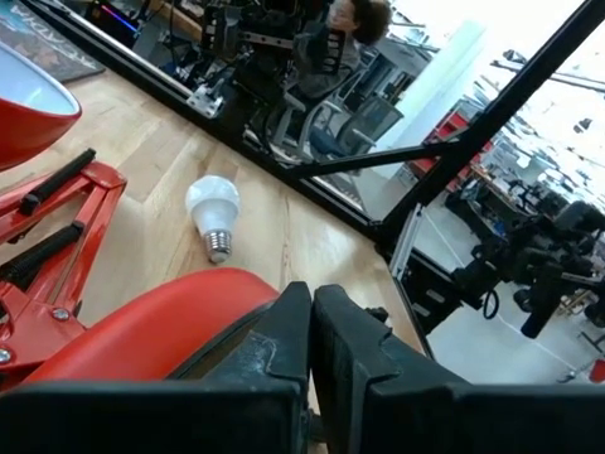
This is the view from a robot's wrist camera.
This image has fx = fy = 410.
[request] Which sits in front relative to the camera, pixel (421, 332) or pixel (98, 149)?
[reply] pixel (98, 149)
[request] Depth check: which is nearer the camera, pixel (56, 191) or pixel (436, 100)?
[reply] pixel (56, 191)
[request] What is the direct line distance between pixel (538, 28) and pixel (98, 149)?
[reply] 210.6 inches
[request] Camera distance of pixel (545, 168)?
[reply] 176.2 inches
